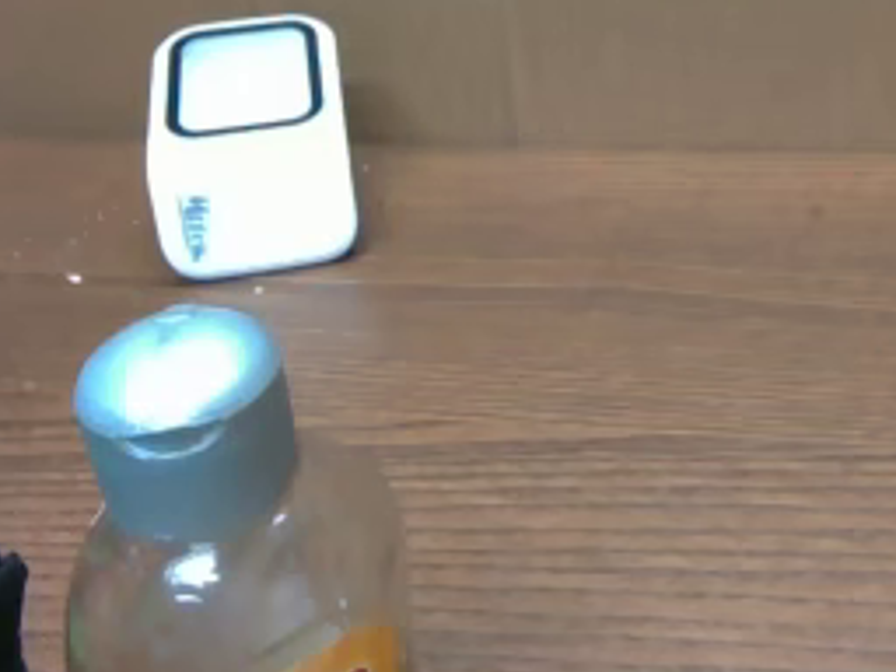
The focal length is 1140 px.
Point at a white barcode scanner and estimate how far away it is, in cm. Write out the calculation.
Pixel: (253, 194)
Edges: (149, 159), (343, 135)
Span in the image = √((343 − 149)² + (159 − 135)²) = 195 px
Actual span ≈ 8.6 cm
Distance from the camera = focal length × actual span / span in the image = 1140 × 8.6 / 195 = 50.3 cm
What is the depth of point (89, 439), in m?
0.17
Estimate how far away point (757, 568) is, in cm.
34.9
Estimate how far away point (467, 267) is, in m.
0.53
